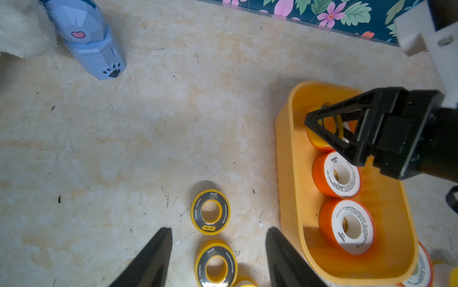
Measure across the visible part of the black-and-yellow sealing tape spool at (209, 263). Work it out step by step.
Actual size ≈ 5.3 cm
Edges: (194, 263), (236, 263)
Size in pixels = 236 - 194 = 42 px
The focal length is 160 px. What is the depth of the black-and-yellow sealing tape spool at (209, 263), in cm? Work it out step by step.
Depth = focal length × actual size / size in pixels = 160 × 5.3 / 42 = 20.2 cm
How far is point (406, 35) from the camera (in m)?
0.13
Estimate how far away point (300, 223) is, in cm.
18.2
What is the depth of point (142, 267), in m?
0.06
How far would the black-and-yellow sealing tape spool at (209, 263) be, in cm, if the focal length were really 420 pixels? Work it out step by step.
Depth = focal length × actual size / size in pixels = 420 × 5.3 / 42 = 53.0 cm
